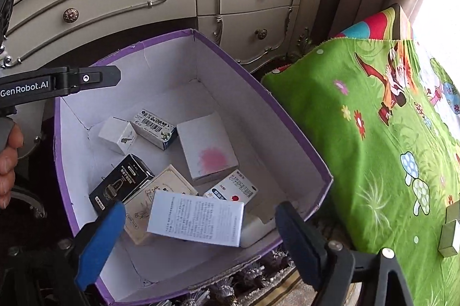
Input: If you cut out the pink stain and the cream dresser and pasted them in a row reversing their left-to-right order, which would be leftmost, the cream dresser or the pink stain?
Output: The pink stain
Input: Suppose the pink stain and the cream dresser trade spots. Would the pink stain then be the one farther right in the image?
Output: No
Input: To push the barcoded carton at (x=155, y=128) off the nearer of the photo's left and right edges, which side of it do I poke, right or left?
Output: Right
